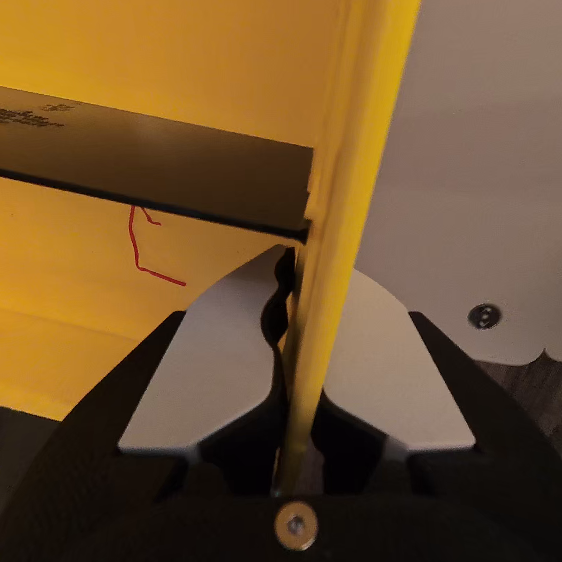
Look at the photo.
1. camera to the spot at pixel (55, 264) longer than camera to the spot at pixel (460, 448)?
yes
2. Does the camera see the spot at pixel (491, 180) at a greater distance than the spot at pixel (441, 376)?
yes
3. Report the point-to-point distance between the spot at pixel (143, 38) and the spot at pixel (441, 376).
They're about 155 millimeters apart.
